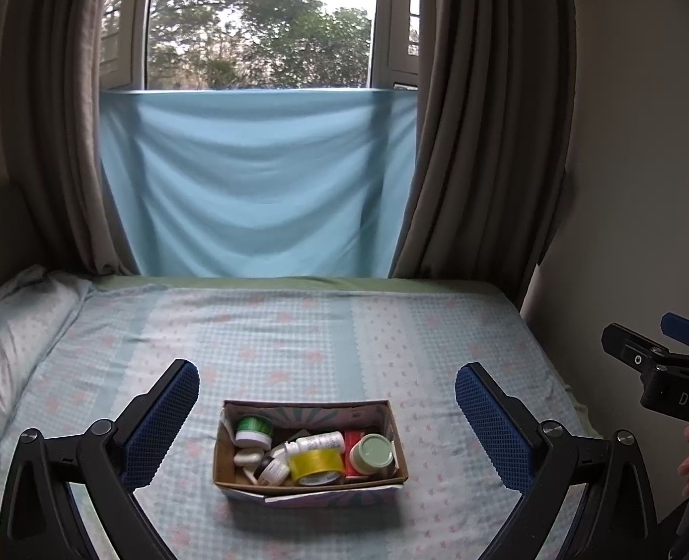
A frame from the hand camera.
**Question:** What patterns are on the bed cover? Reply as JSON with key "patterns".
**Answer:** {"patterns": ["checks", "stripes", "small pinkish motifs"]}

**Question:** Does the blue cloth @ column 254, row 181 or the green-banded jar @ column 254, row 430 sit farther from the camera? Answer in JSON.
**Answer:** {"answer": "blue cloth"}

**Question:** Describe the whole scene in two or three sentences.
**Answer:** A bed with a pale patterned cover stands in front of a window with dark curtains and a light blue cloth hung across its lower part. An open cardboard box of jars, a yellow roll and other small items rests on the bed. Black and blue gripper fingers reach in from both sides, and part of another black device is visible at the right.

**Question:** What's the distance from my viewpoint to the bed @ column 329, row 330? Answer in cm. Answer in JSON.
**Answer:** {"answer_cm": 84.3}

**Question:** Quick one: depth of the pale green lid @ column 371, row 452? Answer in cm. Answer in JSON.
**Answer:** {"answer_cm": 48.6}

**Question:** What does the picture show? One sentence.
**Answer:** An open cardboard box full of small containers and other items sits on a bed in front of a curtained window, with gripper fingers on either side.

